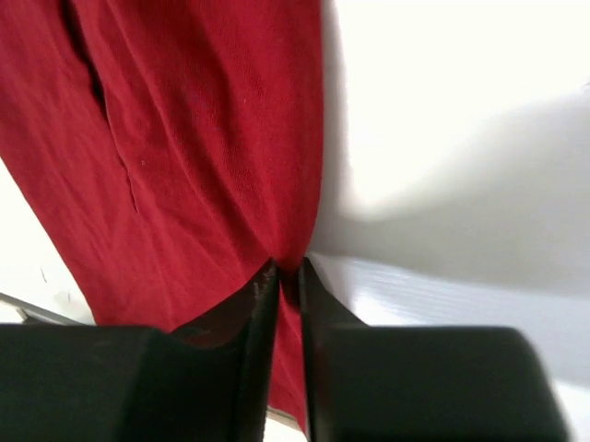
Query: the spot at (551, 32) vs the spot at (271, 168), which is further away
Reply in plain English.
Result: The spot at (271, 168) is the farther one.
Query: Give the depth of the spot at (488, 70) relative to the camera. Give it in cm. A rough figure will do. Reply in plain English.
Result: The spot at (488, 70) sits about 9 cm away.
Query: Estimate the camera's range to the spot at (126, 265). Give it in cm. A rough figure will do. Reply in plain English.
Result: Roughly 25 cm from the viewpoint.
